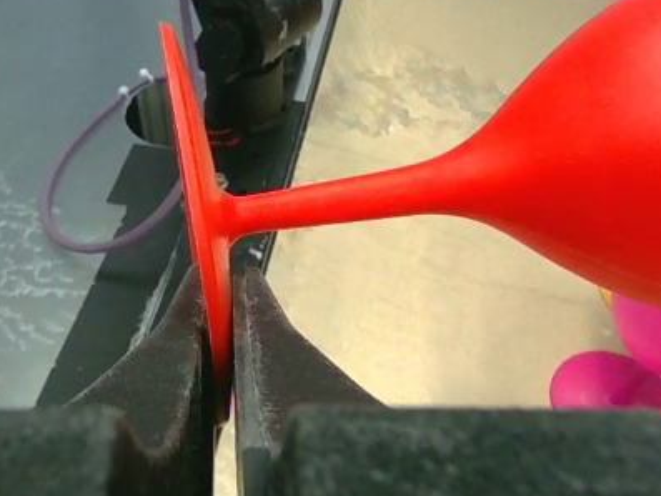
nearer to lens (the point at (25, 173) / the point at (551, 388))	the point at (551, 388)
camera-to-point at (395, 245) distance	20.9 in
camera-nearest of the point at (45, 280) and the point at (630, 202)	the point at (630, 202)
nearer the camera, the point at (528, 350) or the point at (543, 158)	the point at (543, 158)
